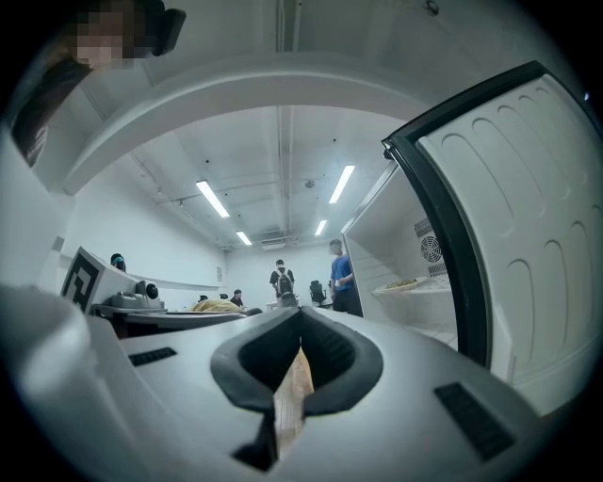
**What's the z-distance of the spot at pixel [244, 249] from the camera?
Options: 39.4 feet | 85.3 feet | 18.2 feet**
18.2 feet

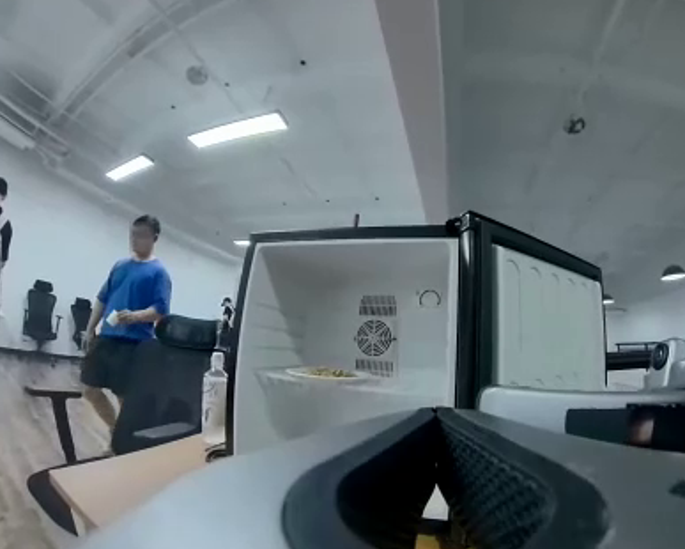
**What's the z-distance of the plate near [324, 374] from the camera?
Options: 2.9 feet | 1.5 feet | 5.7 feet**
1.5 feet

